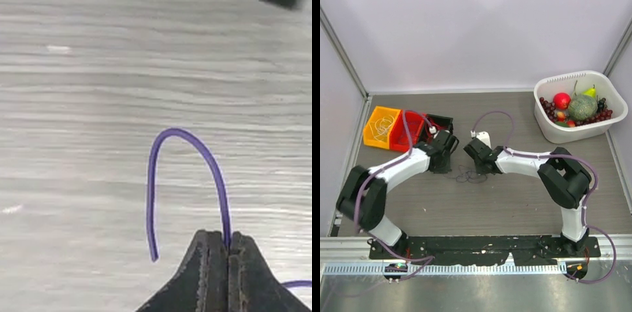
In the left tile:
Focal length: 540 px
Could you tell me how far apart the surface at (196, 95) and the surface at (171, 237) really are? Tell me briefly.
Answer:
The straight-line distance between the surface at (196, 95) and the surface at (171, 237) is 63 mm.
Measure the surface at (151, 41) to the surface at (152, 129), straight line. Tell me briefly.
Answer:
From the surface at (151, 41) to the surface at (152, 129) it is 35 mm.
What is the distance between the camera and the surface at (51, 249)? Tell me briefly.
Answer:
The estimated depth of the surface at (51, 249) from the camera is 246 mm.
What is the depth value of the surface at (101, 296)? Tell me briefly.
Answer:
The depth of the surface at (101, 296) is 248 mm.
